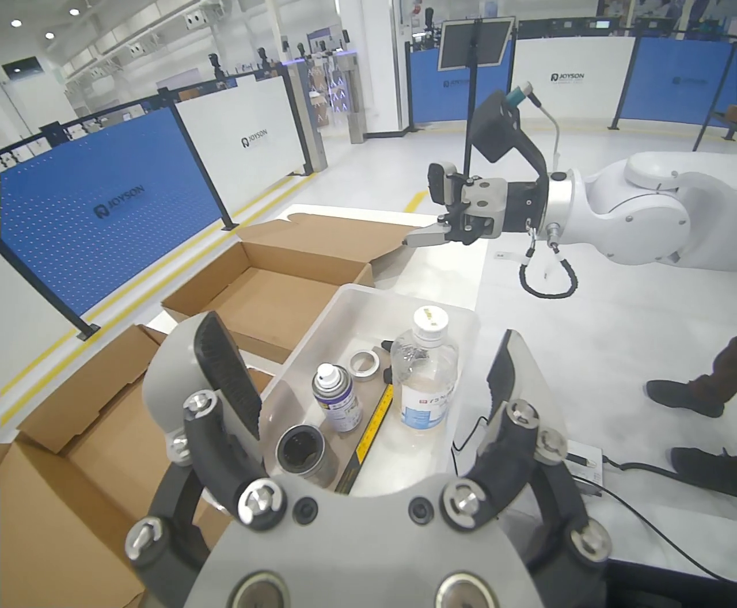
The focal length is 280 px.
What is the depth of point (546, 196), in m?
0.276
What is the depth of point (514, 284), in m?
1.544
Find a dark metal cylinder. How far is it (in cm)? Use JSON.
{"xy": [303, 453], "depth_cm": 28.3}
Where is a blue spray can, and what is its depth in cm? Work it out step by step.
Pixel: (338, 396)
Opposite edges: (318, 403), (354, 391)
Span in the image = sqrt((354 - 318)^2 + (403 - 391)^2) = 38 px
Real span ≈ 3.9 cm
Depth = focal length * real span / span in the image = 280 * 3.9 / 38 = 28.7 cm
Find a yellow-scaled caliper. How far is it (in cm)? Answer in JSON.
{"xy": [375, 425], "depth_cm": 34.4}
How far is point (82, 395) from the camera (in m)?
0.376
